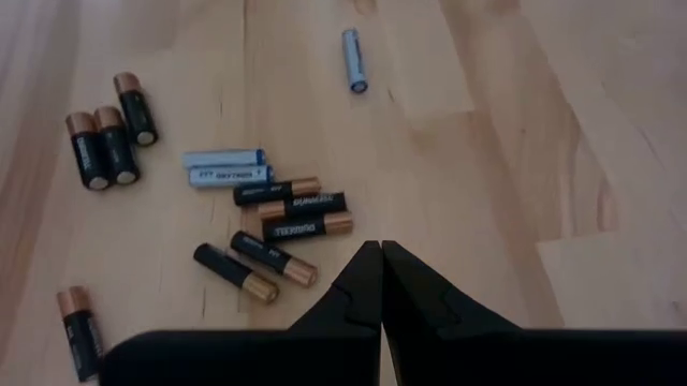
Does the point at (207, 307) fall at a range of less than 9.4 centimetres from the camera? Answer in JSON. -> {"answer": false}
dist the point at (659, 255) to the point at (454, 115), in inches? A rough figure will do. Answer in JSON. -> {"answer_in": 5}
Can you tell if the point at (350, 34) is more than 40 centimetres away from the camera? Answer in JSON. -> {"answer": false}
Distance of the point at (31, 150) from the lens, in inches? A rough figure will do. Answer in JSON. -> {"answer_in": 8}
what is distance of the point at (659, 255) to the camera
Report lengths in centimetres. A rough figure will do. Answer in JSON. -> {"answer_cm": 16}
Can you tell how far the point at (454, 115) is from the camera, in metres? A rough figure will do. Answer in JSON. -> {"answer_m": 0.20}
